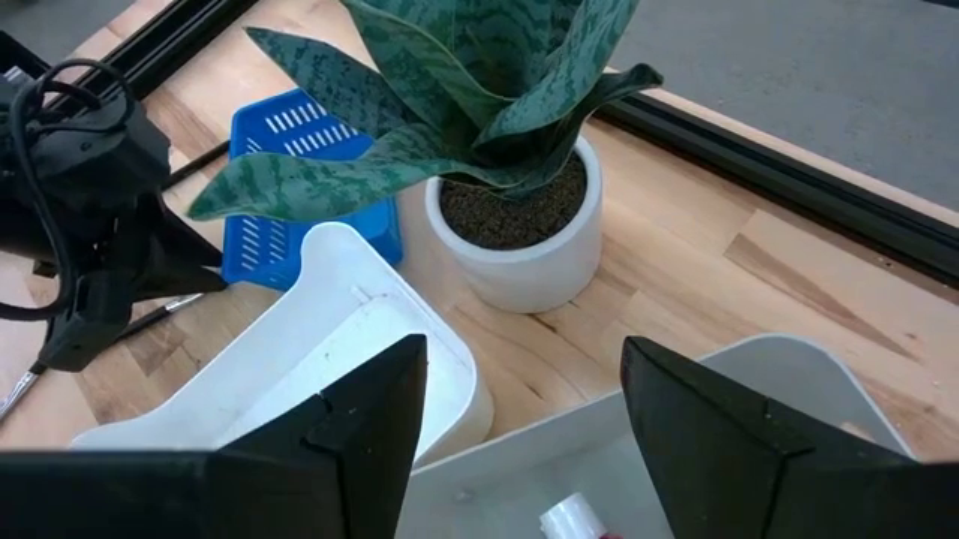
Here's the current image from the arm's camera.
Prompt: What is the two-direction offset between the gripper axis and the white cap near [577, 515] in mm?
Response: The planar move that aligns the end effector with the white cap near [577, 515] is 34 millimeters right and 128 millimeters down.

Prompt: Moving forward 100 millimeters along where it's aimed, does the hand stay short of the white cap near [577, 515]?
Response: no

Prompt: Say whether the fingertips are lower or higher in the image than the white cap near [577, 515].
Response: In the image, the fingertips appear higher than the white cap near [577, 515].

